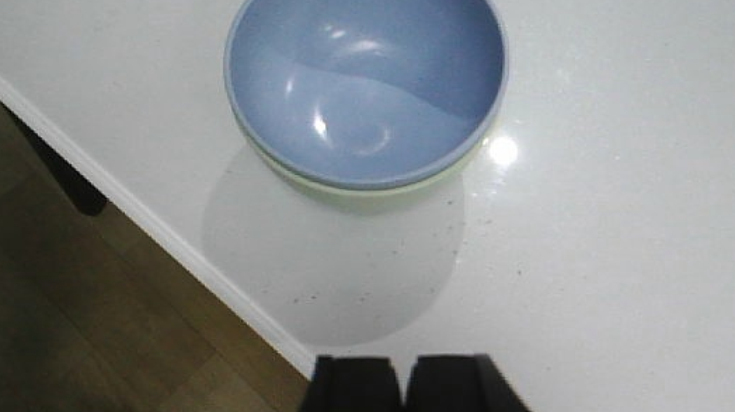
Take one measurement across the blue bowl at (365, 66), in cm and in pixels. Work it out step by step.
True size ≈ 13.4 cm
Edge pixels: (225, 66), (505, 66)
Size in the image = 505 - 225 = 280 px
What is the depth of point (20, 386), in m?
1.09
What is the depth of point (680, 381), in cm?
33.7
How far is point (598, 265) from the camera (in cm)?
36.3
